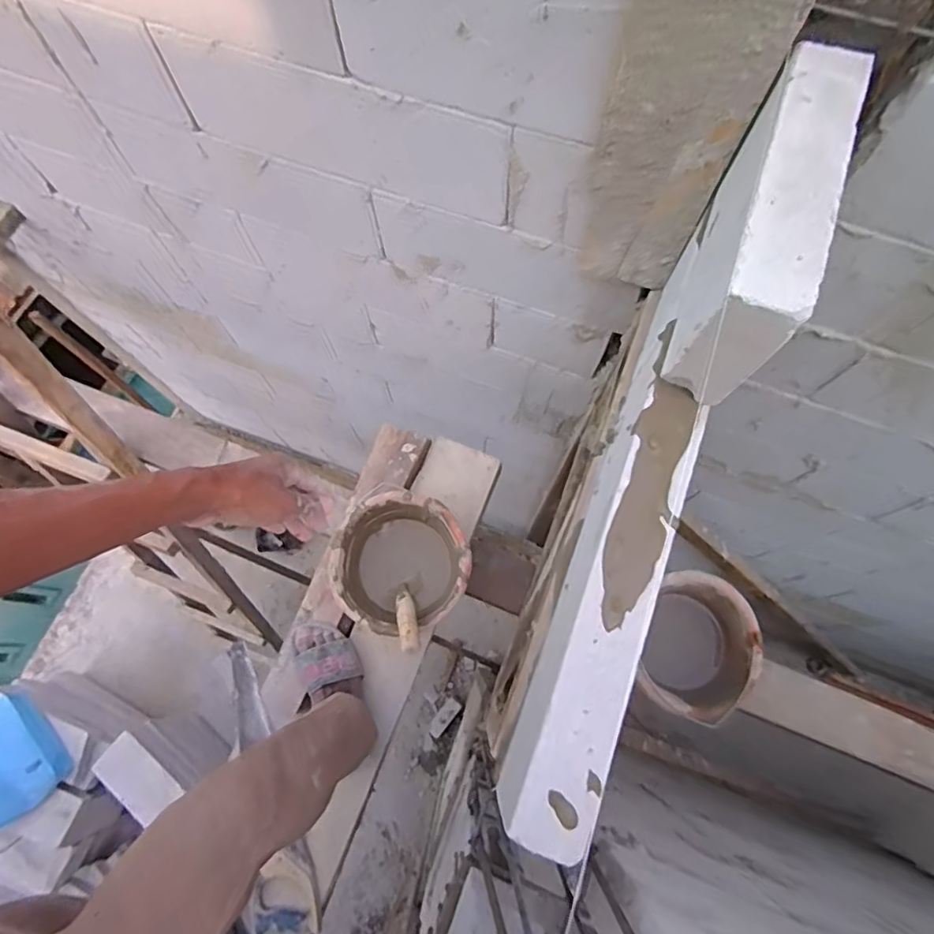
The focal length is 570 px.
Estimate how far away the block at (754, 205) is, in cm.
61.9
